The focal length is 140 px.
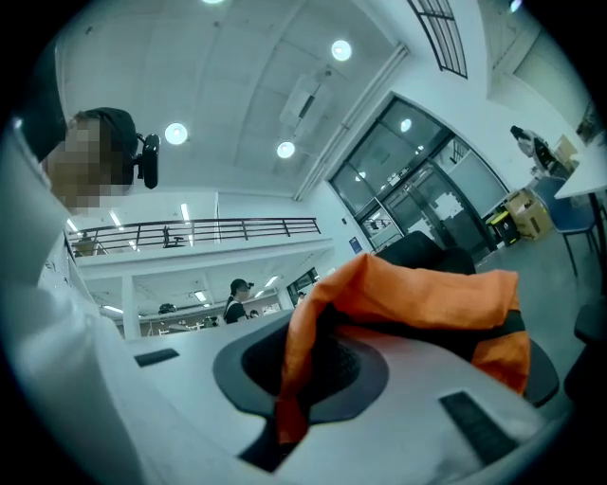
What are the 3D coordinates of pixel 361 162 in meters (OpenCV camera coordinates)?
(1.864, -2.550, 4.193)

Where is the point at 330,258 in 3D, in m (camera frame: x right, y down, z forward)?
(0.940, 0.641, 5.157)

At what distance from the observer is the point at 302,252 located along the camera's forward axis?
14.074 ft

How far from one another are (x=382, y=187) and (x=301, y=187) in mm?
2957

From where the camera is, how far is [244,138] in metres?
4.045

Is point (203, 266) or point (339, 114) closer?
point (203, 266)

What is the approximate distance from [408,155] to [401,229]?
201.2 cm

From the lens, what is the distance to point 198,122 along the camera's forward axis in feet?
9.737

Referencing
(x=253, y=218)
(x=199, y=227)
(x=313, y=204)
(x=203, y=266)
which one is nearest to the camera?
(x=203, y=266)

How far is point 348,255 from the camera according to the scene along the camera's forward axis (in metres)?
4.504

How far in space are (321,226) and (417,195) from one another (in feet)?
10.984

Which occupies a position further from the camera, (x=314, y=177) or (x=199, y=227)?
(x=314, y=177)

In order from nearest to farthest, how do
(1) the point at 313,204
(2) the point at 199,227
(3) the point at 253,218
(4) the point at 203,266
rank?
(4) the point at 203,266 → (2) the point at 199,227 → (3) the point at 253,218 → (1) the point at 313,204

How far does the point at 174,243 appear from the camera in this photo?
2883 mm

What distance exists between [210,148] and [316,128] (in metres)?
3.685

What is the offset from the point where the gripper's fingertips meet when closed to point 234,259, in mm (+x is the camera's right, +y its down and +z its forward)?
(-1590, 373, 2992)

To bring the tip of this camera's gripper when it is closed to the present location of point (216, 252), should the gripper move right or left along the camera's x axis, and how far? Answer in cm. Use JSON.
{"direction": "left", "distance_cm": 193.8}

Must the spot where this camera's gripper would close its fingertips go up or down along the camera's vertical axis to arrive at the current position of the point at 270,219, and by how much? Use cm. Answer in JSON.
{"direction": "up", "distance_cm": 73.1}

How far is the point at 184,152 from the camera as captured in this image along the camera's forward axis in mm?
3445

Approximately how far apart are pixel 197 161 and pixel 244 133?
189.8 centimetres

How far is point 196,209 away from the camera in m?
5.033

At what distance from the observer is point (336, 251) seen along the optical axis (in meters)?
4.907

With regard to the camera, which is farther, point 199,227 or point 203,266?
point 199,227

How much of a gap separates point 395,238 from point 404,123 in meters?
3.269

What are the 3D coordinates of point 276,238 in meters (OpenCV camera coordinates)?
(-0.772, -0.063, 3.909)

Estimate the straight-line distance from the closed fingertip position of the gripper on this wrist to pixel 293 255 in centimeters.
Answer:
420.0

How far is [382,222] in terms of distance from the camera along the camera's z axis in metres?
3.871
